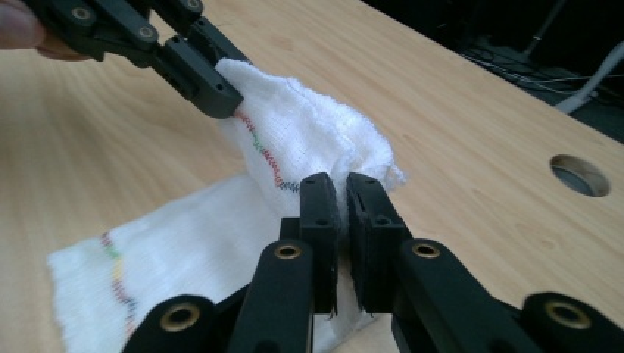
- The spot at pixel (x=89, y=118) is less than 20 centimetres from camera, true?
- no
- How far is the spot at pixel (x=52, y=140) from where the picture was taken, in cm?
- roughly 25.0 centimetres
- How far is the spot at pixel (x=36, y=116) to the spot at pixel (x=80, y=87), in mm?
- roughly 46 millimetres
